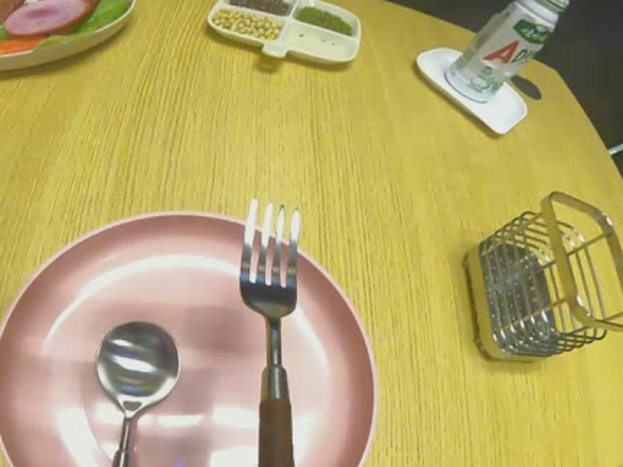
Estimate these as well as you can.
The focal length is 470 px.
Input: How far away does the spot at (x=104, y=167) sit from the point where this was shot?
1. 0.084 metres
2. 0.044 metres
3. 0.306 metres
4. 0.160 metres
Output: 3
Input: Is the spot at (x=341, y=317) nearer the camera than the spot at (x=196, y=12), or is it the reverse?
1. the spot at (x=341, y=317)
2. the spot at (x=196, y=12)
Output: 1
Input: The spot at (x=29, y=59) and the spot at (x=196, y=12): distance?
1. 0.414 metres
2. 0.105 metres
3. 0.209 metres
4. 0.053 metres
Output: 3
